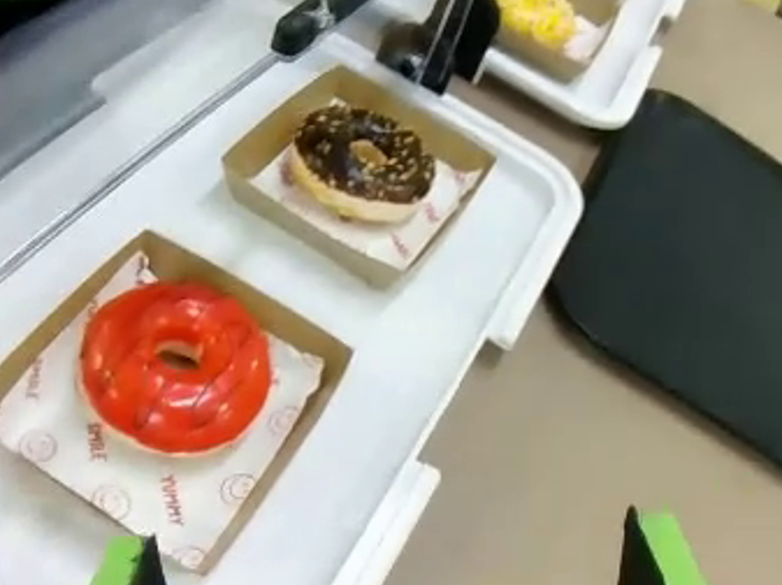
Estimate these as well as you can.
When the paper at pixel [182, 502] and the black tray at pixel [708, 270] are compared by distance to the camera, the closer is the paper.
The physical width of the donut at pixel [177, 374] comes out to 9.1 centimetres.
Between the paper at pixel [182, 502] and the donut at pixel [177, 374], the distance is 6.0 centimetres.
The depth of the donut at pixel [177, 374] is 38.2 centimetres.
